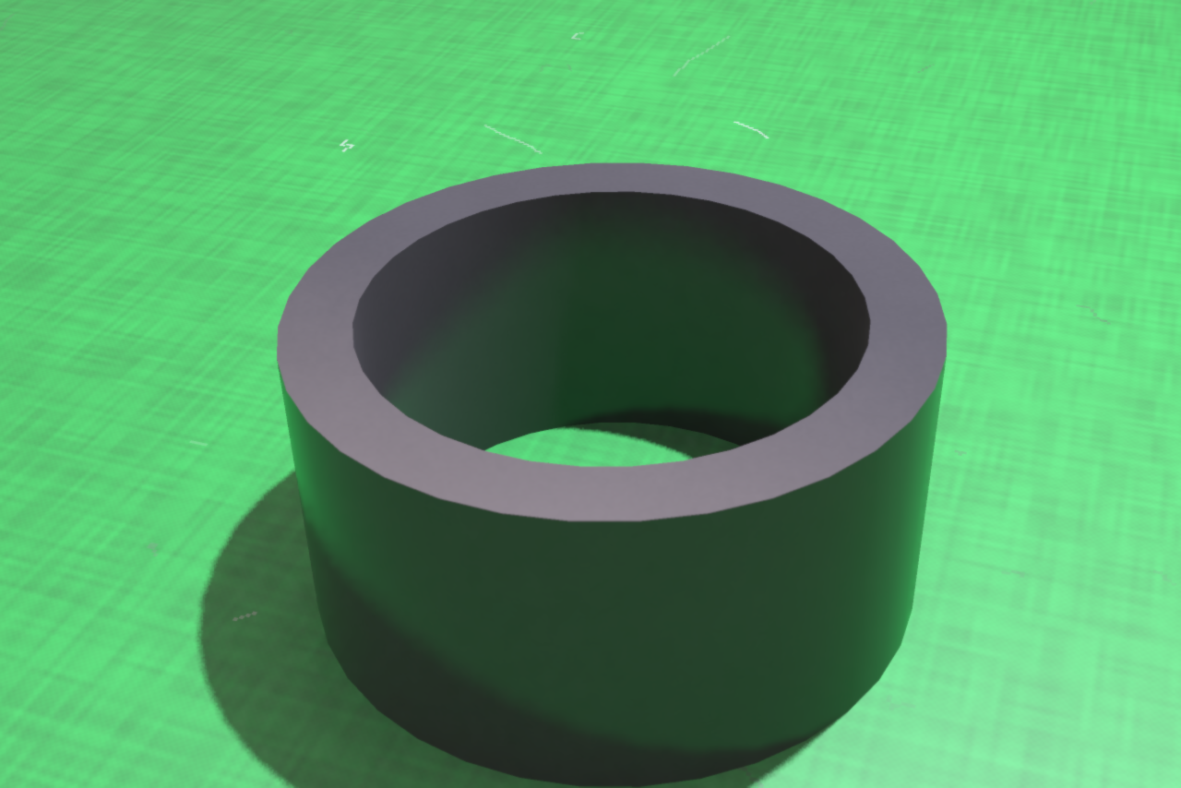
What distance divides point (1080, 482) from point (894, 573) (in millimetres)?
66

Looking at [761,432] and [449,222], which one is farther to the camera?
[761,432]

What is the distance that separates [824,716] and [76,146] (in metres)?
0.259

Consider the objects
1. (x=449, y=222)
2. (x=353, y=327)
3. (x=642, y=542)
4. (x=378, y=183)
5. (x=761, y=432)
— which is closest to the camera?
(x=642, y=542)

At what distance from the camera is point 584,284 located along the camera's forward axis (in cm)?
26.6

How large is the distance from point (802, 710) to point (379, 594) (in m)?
0.061

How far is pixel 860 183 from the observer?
1.183ft

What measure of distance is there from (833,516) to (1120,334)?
0.442 feet

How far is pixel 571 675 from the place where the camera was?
0.656ft

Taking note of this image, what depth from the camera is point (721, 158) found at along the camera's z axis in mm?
373

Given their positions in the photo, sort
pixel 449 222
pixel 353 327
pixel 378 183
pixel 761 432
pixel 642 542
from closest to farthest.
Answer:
pixel 642 542, pixel 353 327, pixel 449 222, pixel 761 432, pixel 378 183

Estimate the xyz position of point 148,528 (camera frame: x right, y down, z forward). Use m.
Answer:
(-0.076, 0.023, 0.261)

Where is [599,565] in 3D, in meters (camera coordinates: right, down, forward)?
(0.001, 0.021, 0.189)

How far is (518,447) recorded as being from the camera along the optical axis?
0.911ft

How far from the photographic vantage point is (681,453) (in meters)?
0.275

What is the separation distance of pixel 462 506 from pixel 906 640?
3.27 inches

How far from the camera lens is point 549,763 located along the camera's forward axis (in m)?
0.211

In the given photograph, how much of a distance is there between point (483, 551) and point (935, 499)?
10.2cm

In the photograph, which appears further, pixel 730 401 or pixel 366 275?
pixel 730 401

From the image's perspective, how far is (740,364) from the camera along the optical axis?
267 millimetres

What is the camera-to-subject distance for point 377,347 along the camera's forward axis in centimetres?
24.0

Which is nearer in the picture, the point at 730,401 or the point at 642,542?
the point at 642,542

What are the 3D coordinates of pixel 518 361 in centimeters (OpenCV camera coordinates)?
(-1.3, -0.6, 27.1)
